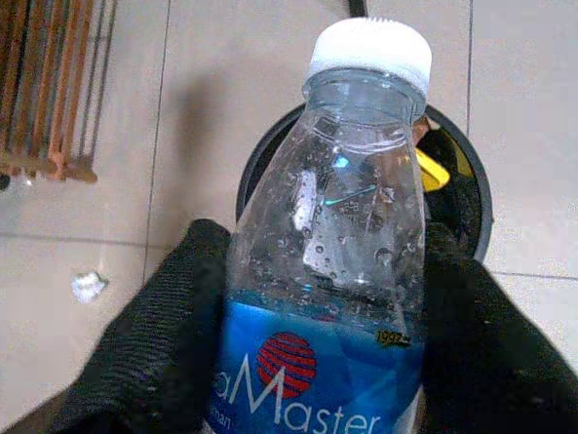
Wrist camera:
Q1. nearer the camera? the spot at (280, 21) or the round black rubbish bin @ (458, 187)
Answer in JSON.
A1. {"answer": "round black rubbish bin @ (458, 187)"}

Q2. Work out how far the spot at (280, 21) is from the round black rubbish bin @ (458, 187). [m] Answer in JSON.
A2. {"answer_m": 0.440}

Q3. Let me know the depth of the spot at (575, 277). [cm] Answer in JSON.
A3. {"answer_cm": 53.1}

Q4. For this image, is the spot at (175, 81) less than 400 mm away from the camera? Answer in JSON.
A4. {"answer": false}

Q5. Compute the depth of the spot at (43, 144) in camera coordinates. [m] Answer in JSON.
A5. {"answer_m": 0.733}

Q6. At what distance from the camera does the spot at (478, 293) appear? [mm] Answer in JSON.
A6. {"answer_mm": 69}

